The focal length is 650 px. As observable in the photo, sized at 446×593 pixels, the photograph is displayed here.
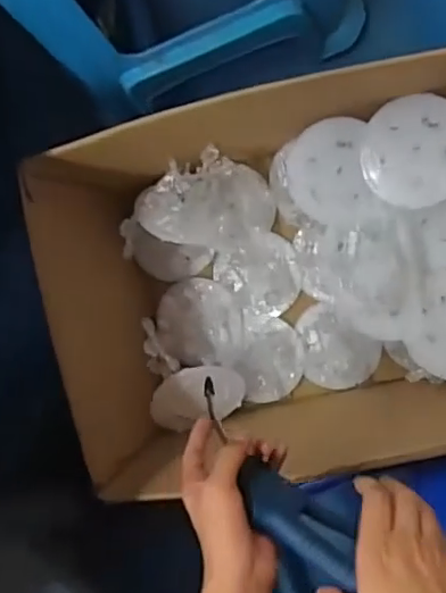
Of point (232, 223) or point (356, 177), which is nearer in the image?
point (356, 177)

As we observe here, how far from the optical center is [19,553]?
0.59 m

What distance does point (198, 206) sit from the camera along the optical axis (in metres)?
0.88

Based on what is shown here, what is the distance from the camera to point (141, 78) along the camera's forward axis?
80.4 cm

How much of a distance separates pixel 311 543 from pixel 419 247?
1.504 ft

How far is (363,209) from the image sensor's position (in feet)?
2.64

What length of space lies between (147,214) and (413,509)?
0.57m

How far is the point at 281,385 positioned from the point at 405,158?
39.1 cm

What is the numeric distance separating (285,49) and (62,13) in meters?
0.35

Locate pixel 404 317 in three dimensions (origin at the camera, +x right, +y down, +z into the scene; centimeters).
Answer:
(22.5, 2.6, 78.5)

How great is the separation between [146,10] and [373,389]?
68.6 cm

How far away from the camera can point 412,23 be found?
0.96m

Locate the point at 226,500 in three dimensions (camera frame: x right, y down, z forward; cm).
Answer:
(0.3, 14.1, 45.0)

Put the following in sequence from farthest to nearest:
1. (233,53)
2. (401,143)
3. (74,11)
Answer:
(233,53), (401,143), (74,11)

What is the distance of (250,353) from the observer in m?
0.96

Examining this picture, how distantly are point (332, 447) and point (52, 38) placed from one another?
54.0cm

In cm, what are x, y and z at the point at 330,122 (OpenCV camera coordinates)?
(13.4, -21.7, 79.0)

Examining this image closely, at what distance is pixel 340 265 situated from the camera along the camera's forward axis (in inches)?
31.77

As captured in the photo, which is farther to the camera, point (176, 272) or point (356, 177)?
point (176, 272)

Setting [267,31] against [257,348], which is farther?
[257,348]

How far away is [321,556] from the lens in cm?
44.2

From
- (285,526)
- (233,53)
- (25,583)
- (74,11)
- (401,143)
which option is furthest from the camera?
(233,53)

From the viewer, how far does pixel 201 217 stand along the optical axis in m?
0.90
